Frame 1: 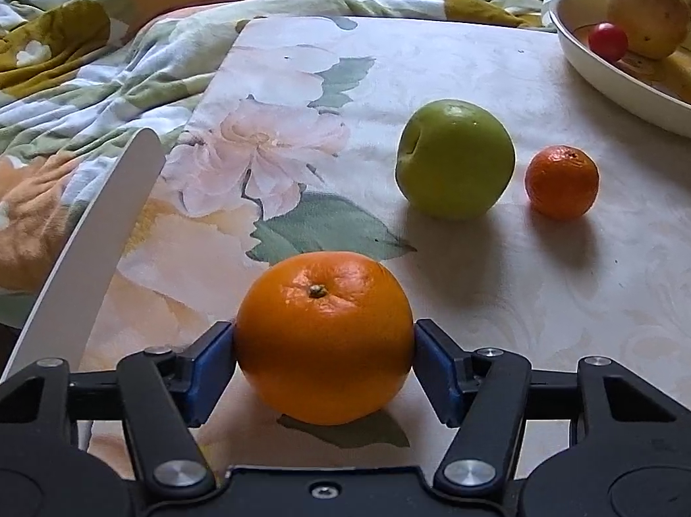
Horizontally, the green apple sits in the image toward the right.
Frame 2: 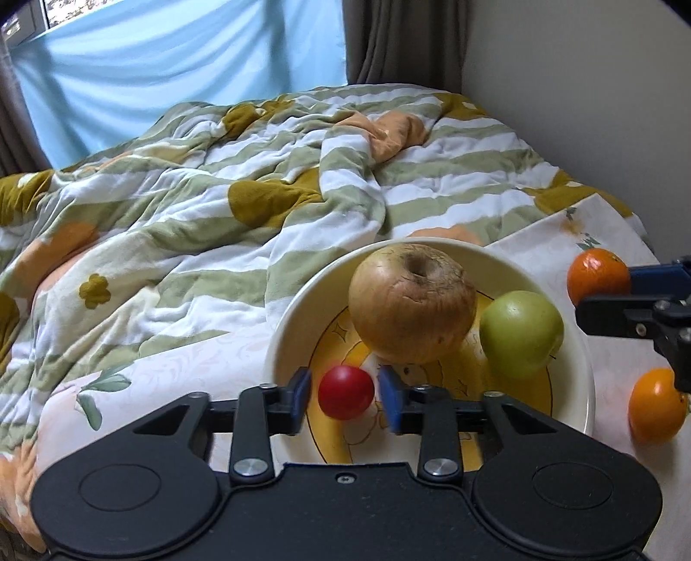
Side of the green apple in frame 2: right.
